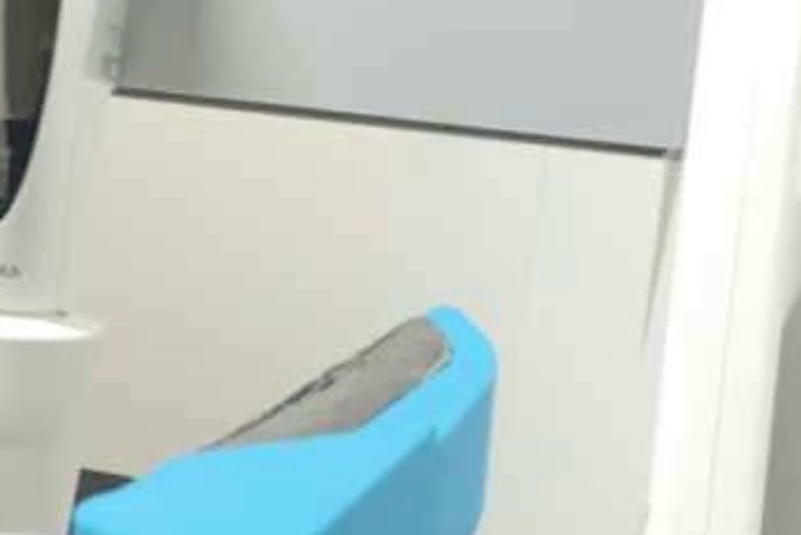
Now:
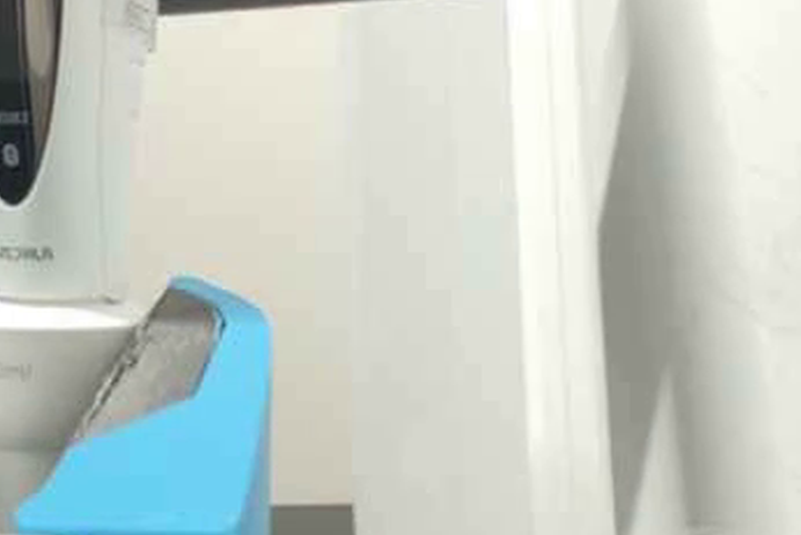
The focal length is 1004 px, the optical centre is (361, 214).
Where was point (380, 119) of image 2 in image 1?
[452, 176]
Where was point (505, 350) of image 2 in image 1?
[564, 532]
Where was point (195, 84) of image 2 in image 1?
hidden
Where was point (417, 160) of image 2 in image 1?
[489, 247]
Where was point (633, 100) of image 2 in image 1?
out of view
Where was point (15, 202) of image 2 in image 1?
moved
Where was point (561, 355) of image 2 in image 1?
out of view
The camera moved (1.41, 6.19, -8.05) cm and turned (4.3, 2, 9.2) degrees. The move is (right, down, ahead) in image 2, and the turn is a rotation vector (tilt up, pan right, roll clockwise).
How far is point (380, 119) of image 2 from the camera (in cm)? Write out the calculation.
Same point in image 1: (452, 176)
Lens distortion: small
Corrected for the turn = (452, 176) rotated by (-4.3, -2, -9.2) degrees = (416, 240)
Parallax in y = 240 - 119 = 121 px
Pixels from centre = 240 - 214 = 26 px
Depth = (focal length * move down - pixels from centre * move ahead) / parallax = (1004 * 6.19 - 26 * (-8.05)) / 121 = (6214.76 - (-209.3)) / 121 = 6424.06 / 121 = 53.1 cm
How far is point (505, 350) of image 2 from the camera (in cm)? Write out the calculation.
Same point in image 1: (564, 532)
Lens distortion: small
Corrected for the turn = (564, 532) rotated by (-4.3, -2, -9.2) degrees = (588, 579)
Parallax in y = 579 - 350 = 229 px
Pixels from centre = 579 - 214 = 365 px
Depth = (focal length * move down - pixels from centre * move ahead) / parallax = (1004 * 6.19 - 365 * (-8.05)) / 229 = (6214.76 - (-2938.25)) / 229 = 9153.01 / 229 = 40.0 cm
